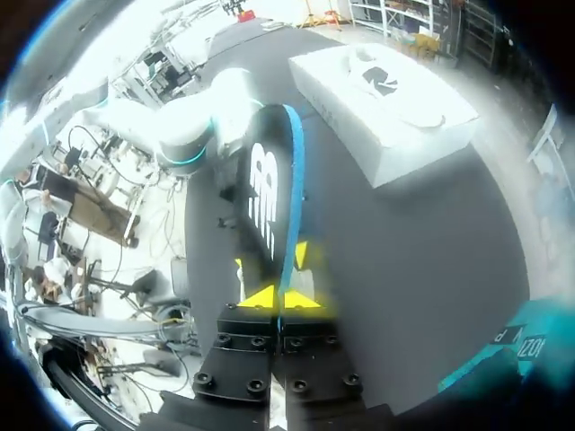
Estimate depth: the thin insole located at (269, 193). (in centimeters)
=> 11.6 centimeters
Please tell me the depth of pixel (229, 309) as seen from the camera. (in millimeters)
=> 83 millimeters
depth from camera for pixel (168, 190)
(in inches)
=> 65.1 inches
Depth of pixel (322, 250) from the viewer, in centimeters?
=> 28.3 centimeters
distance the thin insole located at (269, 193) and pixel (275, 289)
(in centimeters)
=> 5.8 centimeters
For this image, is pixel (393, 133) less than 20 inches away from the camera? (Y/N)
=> Y
